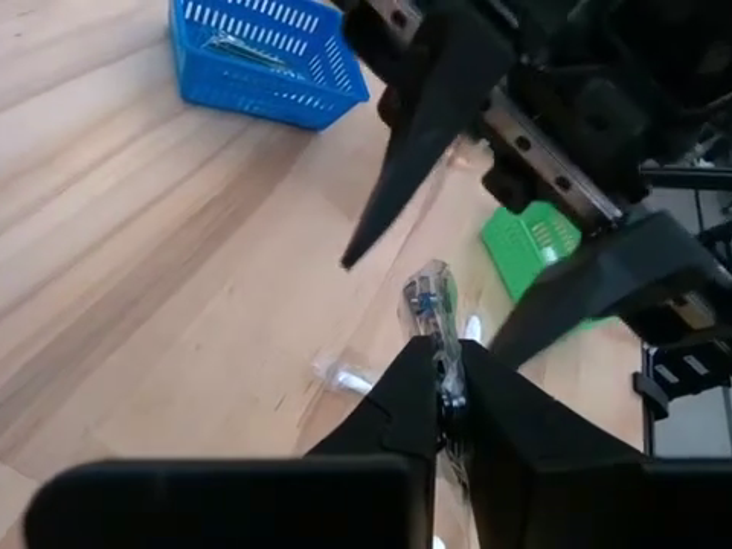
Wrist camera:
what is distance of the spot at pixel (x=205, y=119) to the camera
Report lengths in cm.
About 38.9 centimetres.
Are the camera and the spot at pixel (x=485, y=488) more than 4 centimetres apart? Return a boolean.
True
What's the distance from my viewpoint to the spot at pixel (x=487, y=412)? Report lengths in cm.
About 7.2 centimetres.
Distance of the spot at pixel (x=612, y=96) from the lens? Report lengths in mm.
About 153 millimetres.
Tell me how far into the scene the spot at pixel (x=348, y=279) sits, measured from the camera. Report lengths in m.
About 0.387 metres.
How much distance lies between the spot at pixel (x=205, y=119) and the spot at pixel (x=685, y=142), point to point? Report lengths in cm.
About 33.6 centimetres.
